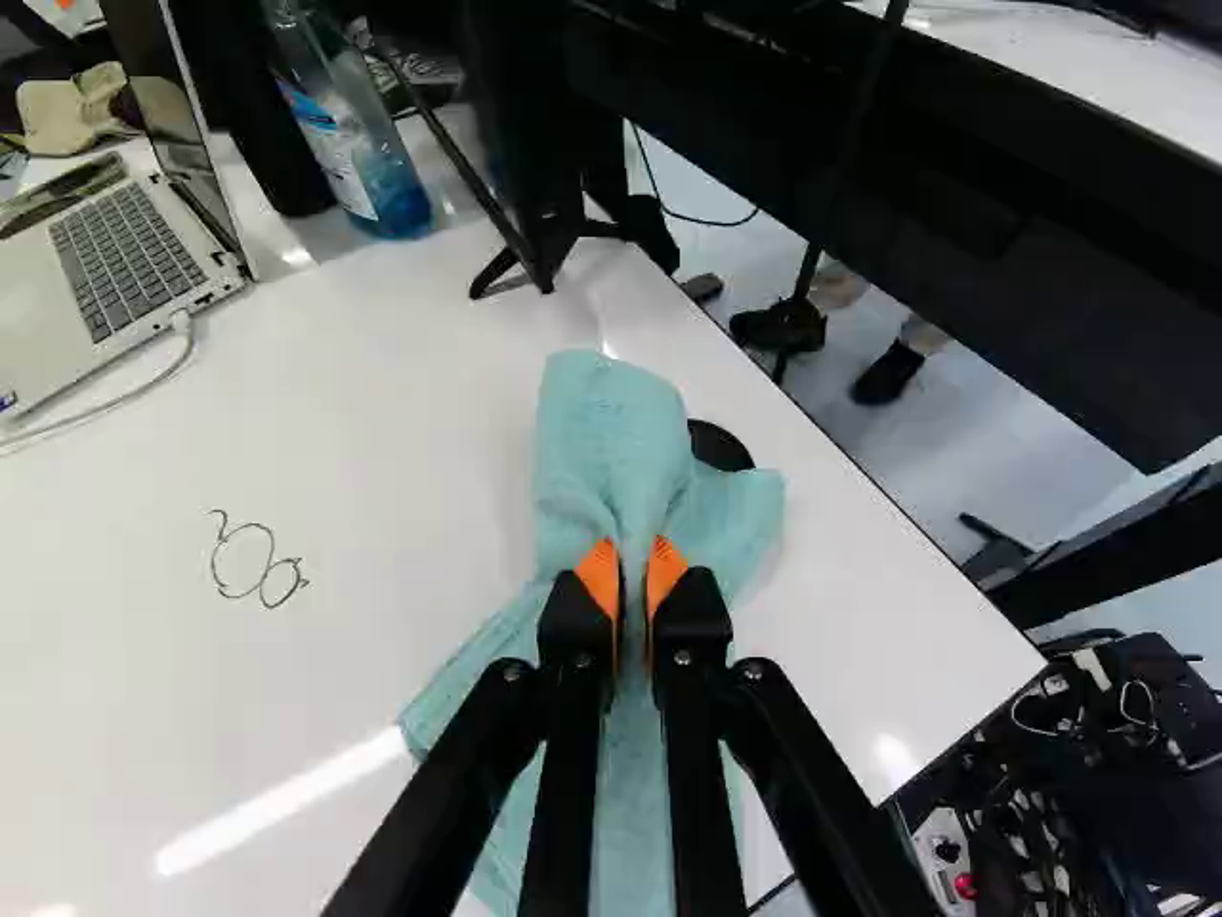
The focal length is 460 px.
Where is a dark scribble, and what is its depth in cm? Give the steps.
Location: (272, 577)
Edge pixels: (242, 600), (266, 525)
Size in pixels = √((266 - 242)² + (600 - 525)²) = 79 px
Physical size ≈ 4.5 cm
Distance from the camera = focal length · physical size / size in pixels = 460 · 4.5 / 79 = 26.2 cm
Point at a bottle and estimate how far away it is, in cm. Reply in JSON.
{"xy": [352, 130], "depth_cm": 35.8}
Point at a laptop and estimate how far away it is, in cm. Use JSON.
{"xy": [130, 262], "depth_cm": 41.4}
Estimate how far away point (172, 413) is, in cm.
33.3
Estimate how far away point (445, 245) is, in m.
0.425
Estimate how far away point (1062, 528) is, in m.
1.068
